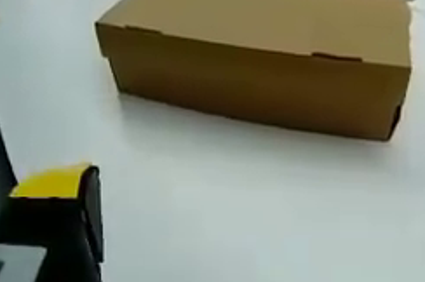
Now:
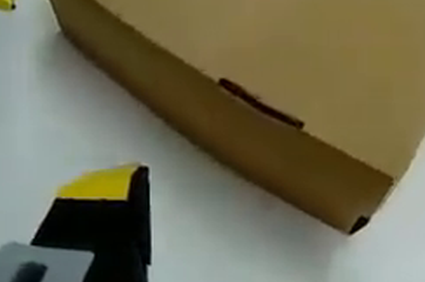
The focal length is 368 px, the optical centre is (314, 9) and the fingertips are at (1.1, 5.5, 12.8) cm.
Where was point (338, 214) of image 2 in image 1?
[376, 127]
